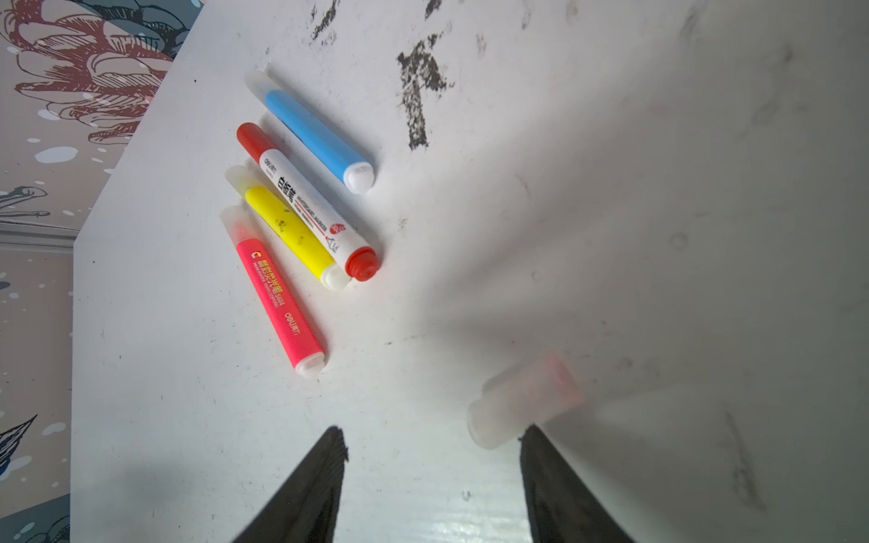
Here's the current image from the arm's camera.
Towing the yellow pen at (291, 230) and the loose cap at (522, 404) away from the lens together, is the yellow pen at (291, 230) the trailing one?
No

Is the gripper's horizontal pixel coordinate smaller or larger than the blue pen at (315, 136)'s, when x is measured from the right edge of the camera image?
Smaller

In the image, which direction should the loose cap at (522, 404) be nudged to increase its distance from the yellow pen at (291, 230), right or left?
Right

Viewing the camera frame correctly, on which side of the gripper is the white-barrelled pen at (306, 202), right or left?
Left

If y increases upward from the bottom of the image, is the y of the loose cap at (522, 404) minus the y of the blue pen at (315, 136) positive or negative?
Negative

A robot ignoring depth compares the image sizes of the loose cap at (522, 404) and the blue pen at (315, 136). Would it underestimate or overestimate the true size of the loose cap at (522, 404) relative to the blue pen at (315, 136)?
Overestimate

